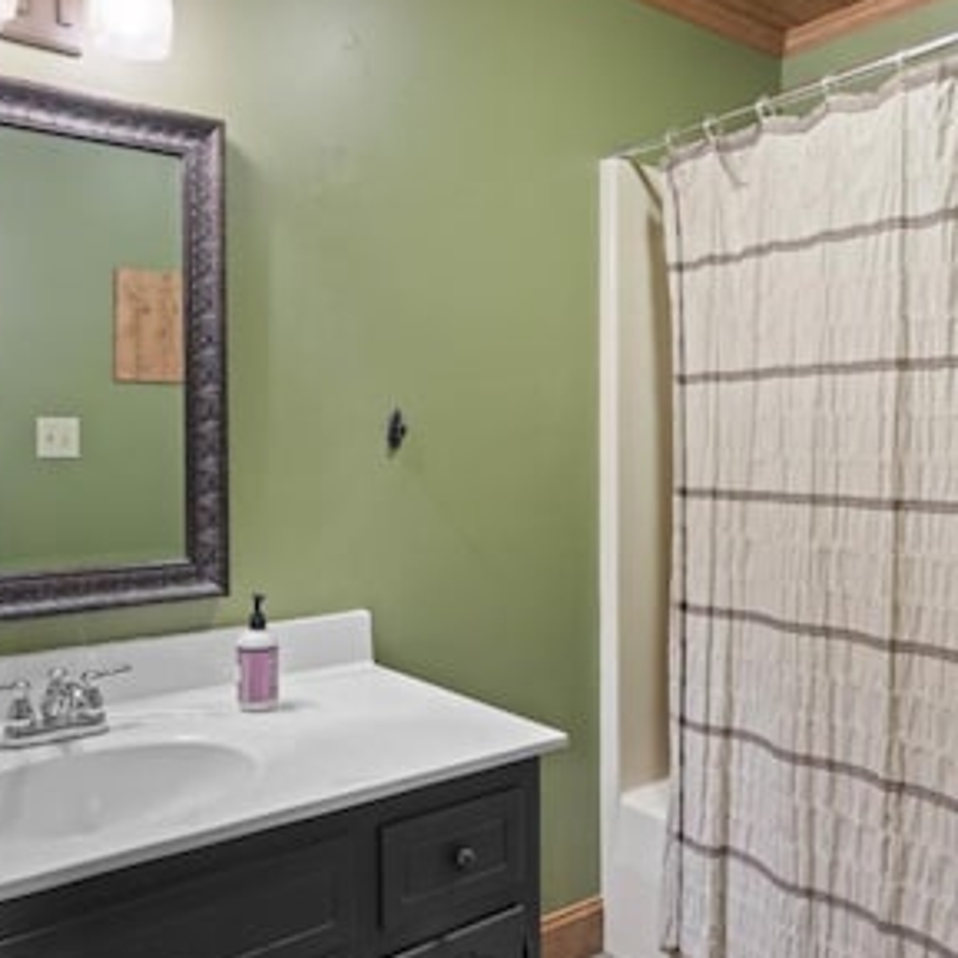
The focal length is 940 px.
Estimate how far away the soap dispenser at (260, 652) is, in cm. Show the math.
Edges: (257, 592), (257, 712)
Physical size: about 20.2 cm
Size in the image = 712 - 592 = 120 px
Distance from the camera = focal length * physical size / size in the image = 940 * 20.2 / 120 = 158.2 cm
